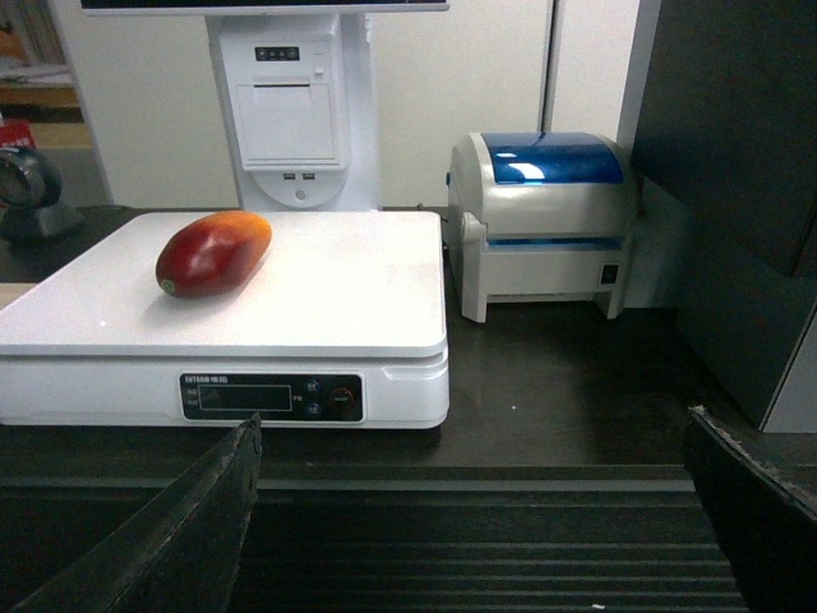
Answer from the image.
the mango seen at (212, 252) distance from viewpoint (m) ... 0.389
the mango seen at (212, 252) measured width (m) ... 0.063
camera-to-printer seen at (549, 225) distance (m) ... 0.497
